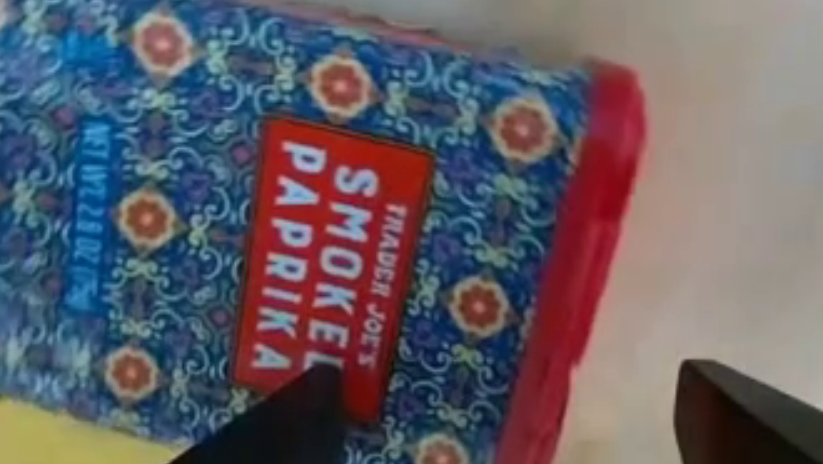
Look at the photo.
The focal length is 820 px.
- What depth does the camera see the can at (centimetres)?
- About 9.9 centimeters
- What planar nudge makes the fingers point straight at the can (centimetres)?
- Left 3.0 centimeters / up 3.0 centimeters
